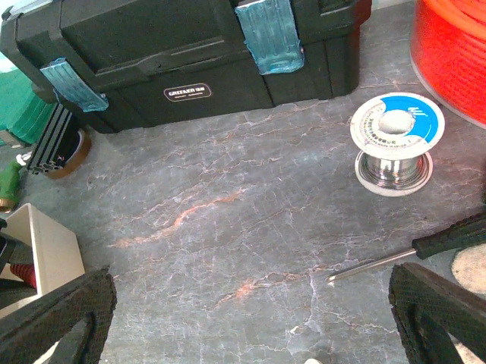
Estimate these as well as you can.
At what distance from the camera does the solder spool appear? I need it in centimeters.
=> 22 centimetres
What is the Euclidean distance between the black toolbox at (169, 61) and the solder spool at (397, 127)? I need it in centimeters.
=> 22 centimetres
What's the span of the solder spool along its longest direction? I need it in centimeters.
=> 9 centimetres
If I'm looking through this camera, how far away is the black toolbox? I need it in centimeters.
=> 30 centimetres
